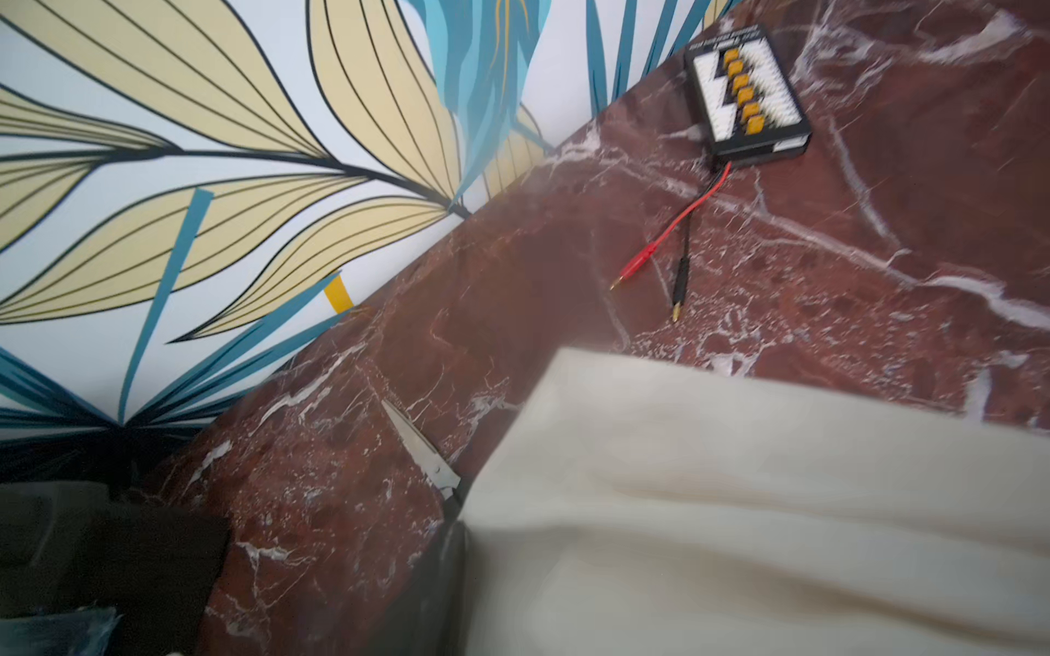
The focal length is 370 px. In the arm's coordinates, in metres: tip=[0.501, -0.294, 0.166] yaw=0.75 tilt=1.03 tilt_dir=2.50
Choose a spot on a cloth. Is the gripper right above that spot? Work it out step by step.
Cloth: pixel (618, 520)
Where the gripper would land: (597, 547)
Gap right in the image ≈ 0.014 m
Gap up in the image ≈ 0.013 m
Image right, in the arm's axes = (cos(yaw), sin(yaw)) = (cos(0.75), sin(0.75)) = (0.732, 0.682)
Image up, in the arm's axes = (-sin(yaw), cos(yaw)) = (-0.682, 0.732)
Move = gap right × image right + gap up × image up = 0.014 × (0.732, 0.682) + 0.013 × (-0.682, 0.732) = (0.001, 0.019) m
New position = tip + move = (0.501, -0.294) + (0.001, 0.019) = (0.502, -0.275) m
Distance to move = √(0.001² + 0.019²) = 0.019 m
Lined up (within 0.02 m)? 0.019 < 0.02, so yes
